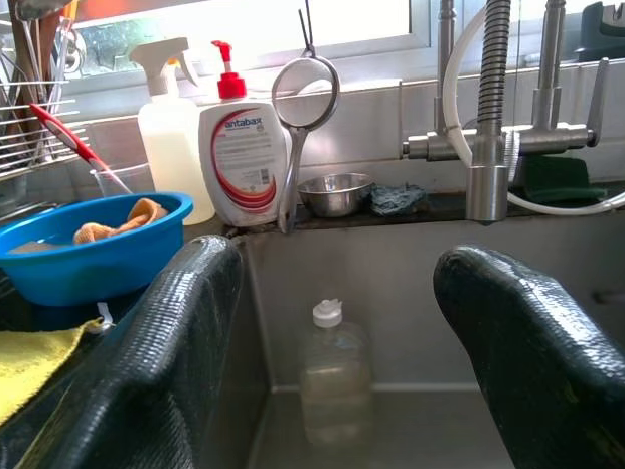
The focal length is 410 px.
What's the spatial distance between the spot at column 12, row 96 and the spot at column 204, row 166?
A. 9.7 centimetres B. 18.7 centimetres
B.
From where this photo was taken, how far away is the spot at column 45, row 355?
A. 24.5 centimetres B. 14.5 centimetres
A.
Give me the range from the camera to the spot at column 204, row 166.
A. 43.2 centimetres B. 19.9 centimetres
A.
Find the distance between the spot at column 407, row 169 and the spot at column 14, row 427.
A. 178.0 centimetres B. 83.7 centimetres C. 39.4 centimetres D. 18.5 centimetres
C.
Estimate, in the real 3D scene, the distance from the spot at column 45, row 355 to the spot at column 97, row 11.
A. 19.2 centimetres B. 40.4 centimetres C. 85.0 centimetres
B.
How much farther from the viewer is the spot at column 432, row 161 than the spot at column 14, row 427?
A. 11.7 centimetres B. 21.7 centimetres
B.
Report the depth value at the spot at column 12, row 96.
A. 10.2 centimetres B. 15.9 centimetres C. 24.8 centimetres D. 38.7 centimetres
D.
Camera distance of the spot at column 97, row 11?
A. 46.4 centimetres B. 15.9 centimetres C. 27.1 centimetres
A.
